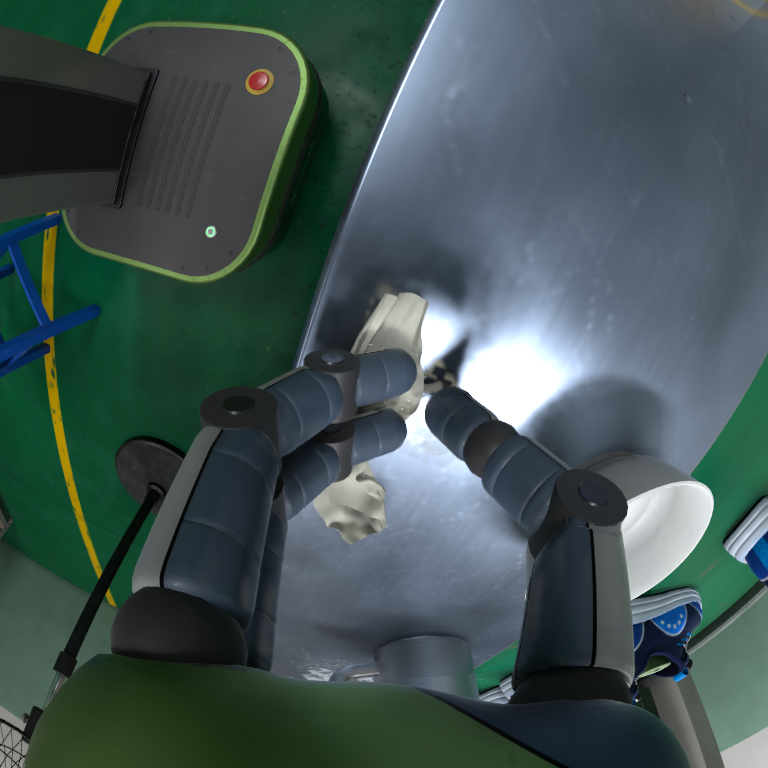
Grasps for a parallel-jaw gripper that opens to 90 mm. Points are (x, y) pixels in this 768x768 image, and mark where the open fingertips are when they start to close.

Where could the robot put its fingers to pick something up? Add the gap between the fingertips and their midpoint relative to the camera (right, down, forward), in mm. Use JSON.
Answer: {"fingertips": [[245, 93], [272, 68]], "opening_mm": 58, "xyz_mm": [-198, -479, 433]}

